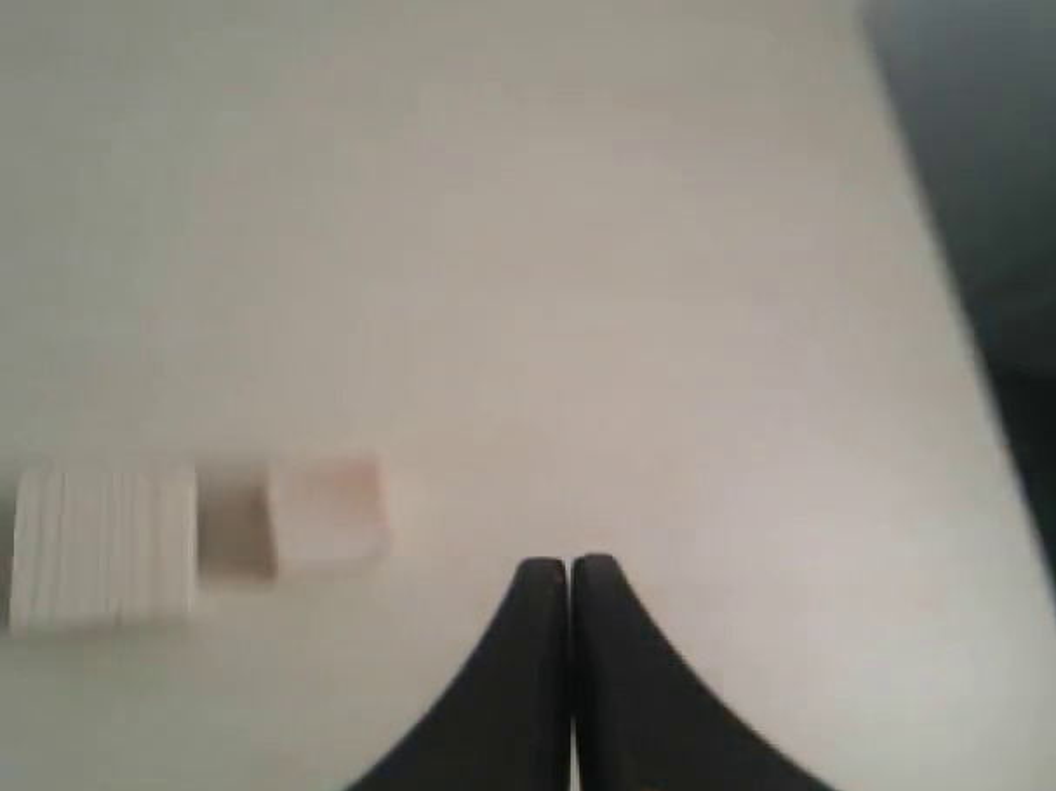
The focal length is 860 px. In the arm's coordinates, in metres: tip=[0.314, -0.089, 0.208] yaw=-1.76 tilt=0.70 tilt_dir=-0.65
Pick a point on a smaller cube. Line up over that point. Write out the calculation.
Smaller cube: at (326, 515)
Spot straight below the gripper: (333, 615)
Offset right in the picture ≈ -0.010 m
Offset up in the picture ≈ 0.033 m
Picture right, in the arm's axes = (cos(yaw), sin(yaw)) = (cos(-1.76), sin(-1.76)) = (-0.188, -0.982)
Picture up, in the arm's axes = (-sin(yaw), cos(yaw)) = (0.982, -0.188)
Move = offset right × picture right + offset up × picture up = -0.010 × (-0.188, -0.982) + 0.033 × (0.982, -0.188) = (0.034, 0.004) m
Goal = tip + move = (0.314, -0.089) + (0.034, 0.004) = (0.348, -0.085) m
Length of the move = √(0.034² + 0.004²) = 0.034 m
Lined up to begin with (within 0.02 m)? 0.034 ≥ 0.02, so no
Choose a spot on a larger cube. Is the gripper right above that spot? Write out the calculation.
Larger cube: at (105, 545)
Spot straight below the gripper: (333, 615)
Offset right in the picture ≈ -0.076 m
Offset up in the picture ≈ 0.021 m
Picture right, in the arm's axes = (cos(yaw), sin(yaw)) = (cos(-1.76), sin(-1.76)) = (-0.188, -0.982)
Picture up, in the arm's axes = (-sin(yaw), cos(yaw)) = (0.982, -0.188)
Move = offset right × picture right + offset up × picture up = -0.076 × (-0.188, -0.982) + 0.021 × (0.982, -0.188) = (0.035, 0.071) m
Goal = tip + move = (0.314, -0.089) + (0.035, 0.071) = (0.349, -0.018) m
Length of the move = √(0.035² + 0.071²) = 0.079 m
Lined up (within 0.02 m)? 0.079 ≥ 0.02, so no
